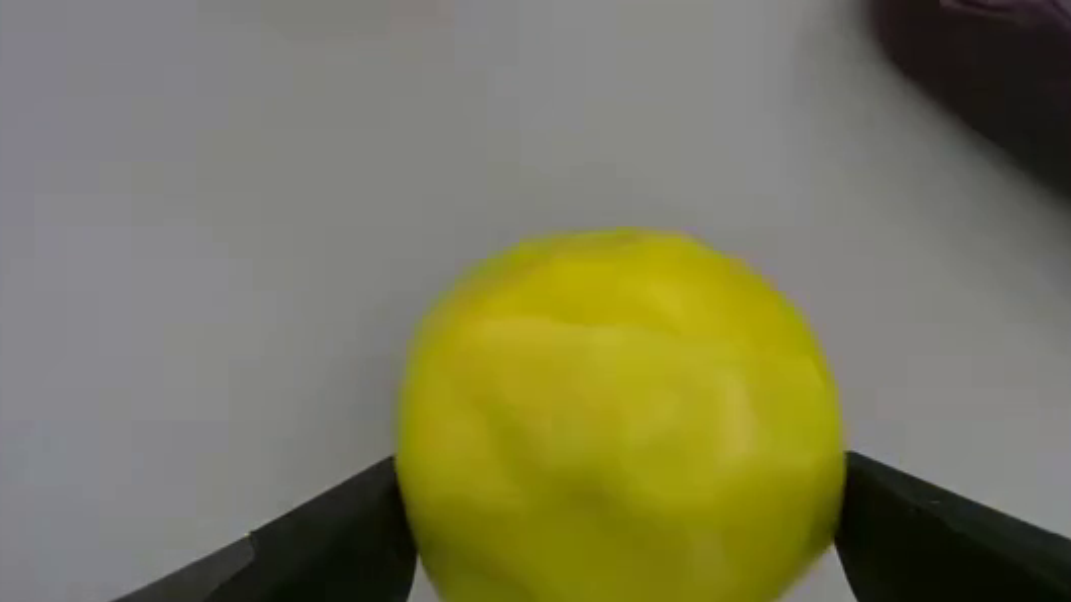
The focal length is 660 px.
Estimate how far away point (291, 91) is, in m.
0.139
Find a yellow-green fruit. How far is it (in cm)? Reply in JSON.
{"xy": [621, 437], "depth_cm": 8.1}
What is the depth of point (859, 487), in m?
0.093
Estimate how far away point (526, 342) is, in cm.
8.6
